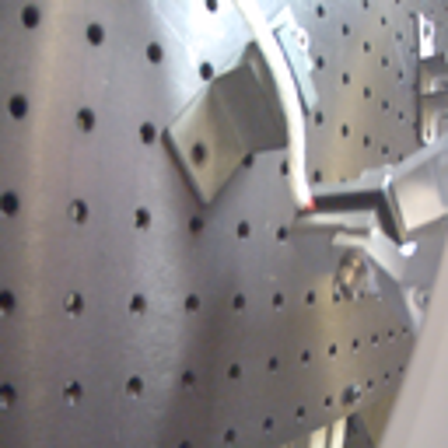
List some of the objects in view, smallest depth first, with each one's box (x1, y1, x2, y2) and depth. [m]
metal plate: [0, 0, 448, 448], 0.139 m
silver metal bracket: [164, 10, 318, 203], 0.157 m
silver metal bracket: [416, 14, 448, 144], 0.280 m

